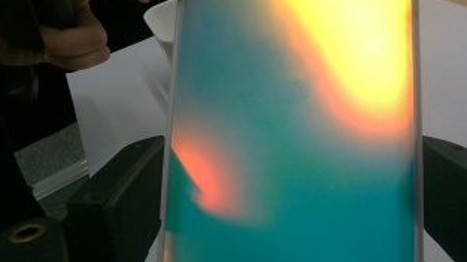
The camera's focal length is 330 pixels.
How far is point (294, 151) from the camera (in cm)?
7.9
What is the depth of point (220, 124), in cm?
8.1
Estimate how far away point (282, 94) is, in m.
0.081
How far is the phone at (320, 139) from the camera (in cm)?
8.0
